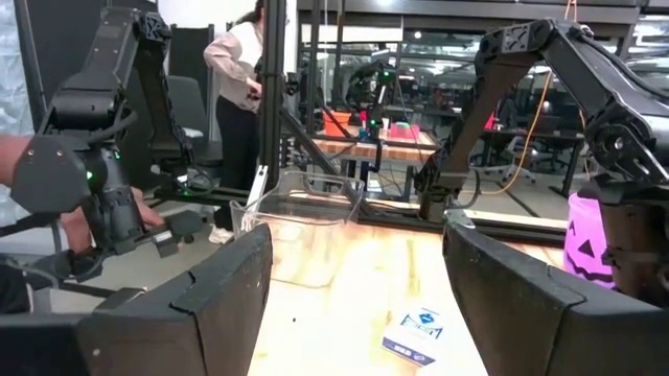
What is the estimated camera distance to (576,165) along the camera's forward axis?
13.635 feet

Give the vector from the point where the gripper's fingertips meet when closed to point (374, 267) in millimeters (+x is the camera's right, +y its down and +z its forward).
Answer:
(58, 118, 451)

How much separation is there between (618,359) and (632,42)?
19.057 ft

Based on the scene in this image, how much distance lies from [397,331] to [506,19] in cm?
479.9

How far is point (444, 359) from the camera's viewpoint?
1.142 ft

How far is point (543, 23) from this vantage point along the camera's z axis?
0.423 m

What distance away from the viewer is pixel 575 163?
13.649 feet

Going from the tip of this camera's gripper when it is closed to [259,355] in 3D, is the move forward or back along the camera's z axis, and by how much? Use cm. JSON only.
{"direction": "forward", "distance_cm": 25.2}

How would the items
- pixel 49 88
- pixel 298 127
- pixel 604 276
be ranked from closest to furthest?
pixel 604 276, pixel 298 127, pixel 49 88

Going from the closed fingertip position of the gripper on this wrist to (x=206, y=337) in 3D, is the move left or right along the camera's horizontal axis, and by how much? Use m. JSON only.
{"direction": "left", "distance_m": 0.034}

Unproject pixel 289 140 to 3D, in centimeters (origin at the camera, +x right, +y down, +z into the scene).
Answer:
(-9.3, -9.5, 72.9)

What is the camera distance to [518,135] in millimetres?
4063

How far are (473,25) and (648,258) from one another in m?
4.618

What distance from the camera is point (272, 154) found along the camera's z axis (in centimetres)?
72.5

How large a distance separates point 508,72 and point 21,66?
9.125 feet

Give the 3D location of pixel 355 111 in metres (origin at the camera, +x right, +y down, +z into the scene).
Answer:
(0.139, -0.443, 2.049)

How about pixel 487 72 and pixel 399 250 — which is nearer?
pixel 487 72

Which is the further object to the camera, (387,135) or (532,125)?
(532,125)

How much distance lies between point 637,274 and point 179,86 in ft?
9.020

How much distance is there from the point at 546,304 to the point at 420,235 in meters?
0.662

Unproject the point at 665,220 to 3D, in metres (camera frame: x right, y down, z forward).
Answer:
(0.300, 0.033, 0.304)

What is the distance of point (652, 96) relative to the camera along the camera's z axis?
345 millimetres

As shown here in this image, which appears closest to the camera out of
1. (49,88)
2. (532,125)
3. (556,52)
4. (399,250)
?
(556,52)

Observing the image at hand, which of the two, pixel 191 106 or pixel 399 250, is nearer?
pixel 399 250

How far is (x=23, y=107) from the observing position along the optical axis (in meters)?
2.117

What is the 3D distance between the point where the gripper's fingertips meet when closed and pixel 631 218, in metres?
0.345

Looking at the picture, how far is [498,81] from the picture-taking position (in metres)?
0.528
